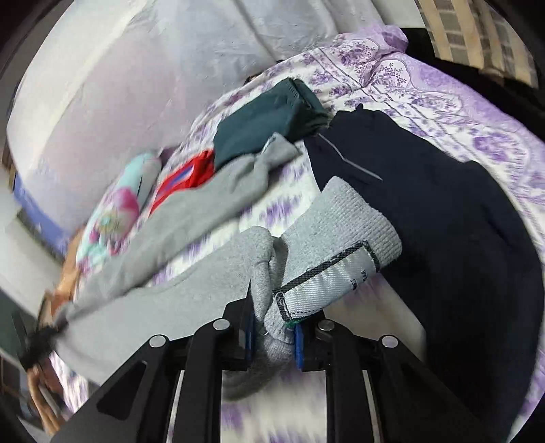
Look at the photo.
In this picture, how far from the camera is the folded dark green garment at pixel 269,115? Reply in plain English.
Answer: Roughly 385 mm from the viewpoint.
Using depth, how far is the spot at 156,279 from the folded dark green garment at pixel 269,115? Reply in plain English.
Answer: approx 387 mm
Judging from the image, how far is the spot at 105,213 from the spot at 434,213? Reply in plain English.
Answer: ~751 mm
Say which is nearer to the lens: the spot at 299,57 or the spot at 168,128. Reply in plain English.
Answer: The spot at 299,57 is closer to the camera.
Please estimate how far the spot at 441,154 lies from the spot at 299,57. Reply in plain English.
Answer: Around 520 mm.
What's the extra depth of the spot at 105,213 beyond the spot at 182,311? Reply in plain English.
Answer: It's 310 mm farther away.
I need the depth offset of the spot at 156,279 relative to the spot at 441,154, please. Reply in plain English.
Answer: Roughly 159 mm farther from the camera.
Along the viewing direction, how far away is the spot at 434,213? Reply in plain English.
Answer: Around 140 mm.
